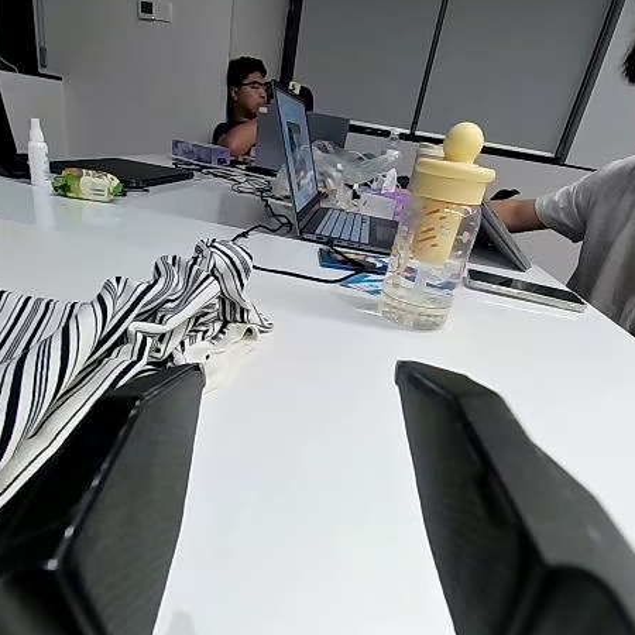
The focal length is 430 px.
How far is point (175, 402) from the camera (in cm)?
8.6
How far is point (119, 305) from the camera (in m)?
0.307
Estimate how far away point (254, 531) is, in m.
0.205
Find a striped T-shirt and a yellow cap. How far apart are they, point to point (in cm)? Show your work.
Striped T-shirt: at (13, 364), depth ≈ 26.4 cm
Yellow cap: at (450, 181), depth ≈ 39.5 cm
Difference across the image ≈ 35.3 cm
Depth difference = 39.5 − 26.4 = 13.1 cm
Total distance = √(difference across the image² + depth difference²) = √(35.3² + 13.1²) = 37.7 cm
